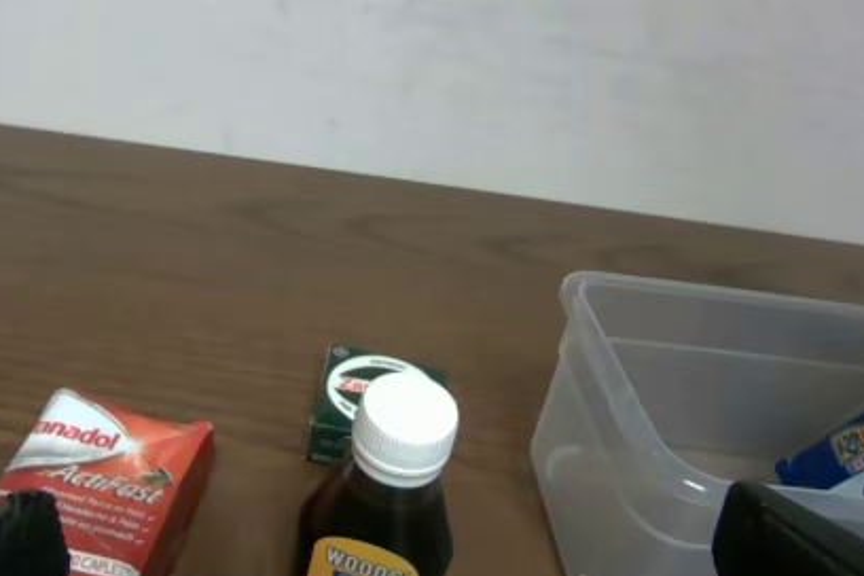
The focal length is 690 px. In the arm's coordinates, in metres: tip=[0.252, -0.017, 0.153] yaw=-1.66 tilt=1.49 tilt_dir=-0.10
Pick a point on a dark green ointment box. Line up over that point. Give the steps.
Dark green ointment box: at (356, 365)
Where the gripper would land: below the picture
Gap right in the picture ~ 0.017 m
Gap up in the picture ~ 0.208 m
Picture right, in the arm's axes = (cos(yaw), sin(yaw)) = (cos(-1.66), sin(-1.66)) = (-0.089, -0.996)
Picture up, in the arm's axes = (-sin(yaw), cos(yaw)) = (0.996, -0.089)
Move = gap right * picture right + gap up * picture up = 0.017 * (-0.089, -0.996) + 0.208 * (0.996, -0.089) = (0.206, -0.035) m
Goal = tip + move = (0.252, -0.017) + (0.206, -0.035) = (0.458, -0.052) m
Distance to move = sqrt(0.206**2 + (-0.035)**2) = 0.209 m
Lined up before the move (within 0.02 m)? 0.209 >= 0.02, so no
